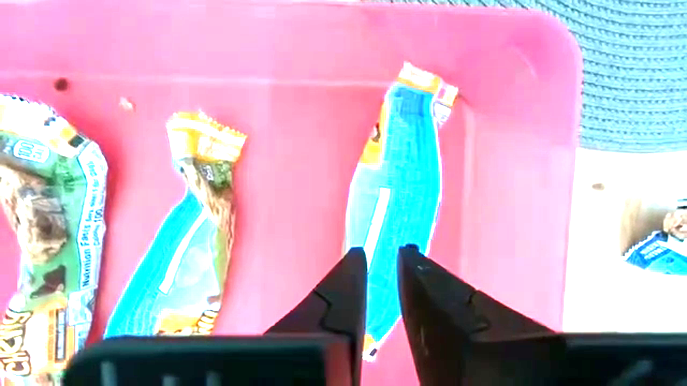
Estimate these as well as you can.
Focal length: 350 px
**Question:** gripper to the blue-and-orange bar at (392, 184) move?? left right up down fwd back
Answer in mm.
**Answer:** 8 to the right, 12 up, 38 forward

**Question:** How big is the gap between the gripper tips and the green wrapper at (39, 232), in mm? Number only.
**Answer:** 138

